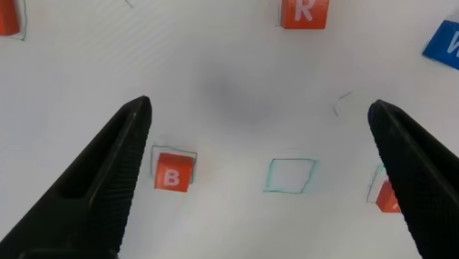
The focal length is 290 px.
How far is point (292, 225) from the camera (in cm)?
31.4
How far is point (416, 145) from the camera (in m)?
0.09
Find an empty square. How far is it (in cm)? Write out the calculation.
Position in the image: (291, 175)
Edges: (268, 175), (311, 175)
Span in the image = 311 - 268 = 43 px
Real span: about 4.3 cm
Distance = focal length * real span / span in the image = 290 * 4.3 / 43 = 29.0 cm
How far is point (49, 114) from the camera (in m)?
0.23
